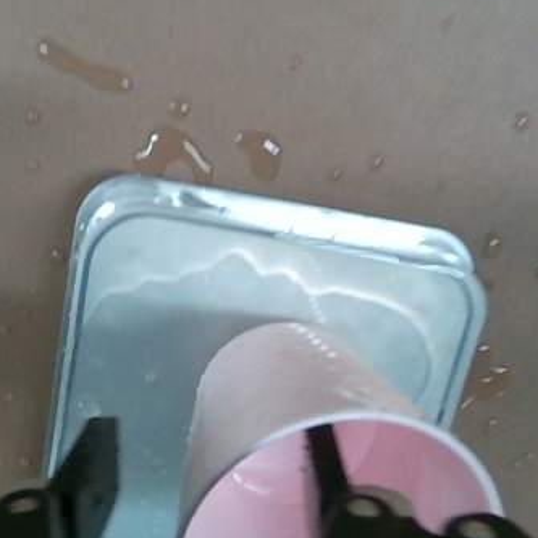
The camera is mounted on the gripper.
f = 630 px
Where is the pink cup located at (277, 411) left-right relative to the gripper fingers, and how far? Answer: Right: 1.7 centimetres
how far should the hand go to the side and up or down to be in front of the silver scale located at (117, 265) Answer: Left: 3.2 centimetres, up: 5.0 centimetres
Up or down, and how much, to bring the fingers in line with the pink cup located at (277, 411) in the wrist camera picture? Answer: Up: 2.6 centimetres
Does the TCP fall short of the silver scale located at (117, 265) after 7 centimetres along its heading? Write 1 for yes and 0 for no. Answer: 0
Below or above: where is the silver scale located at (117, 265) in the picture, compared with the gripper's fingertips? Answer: Above
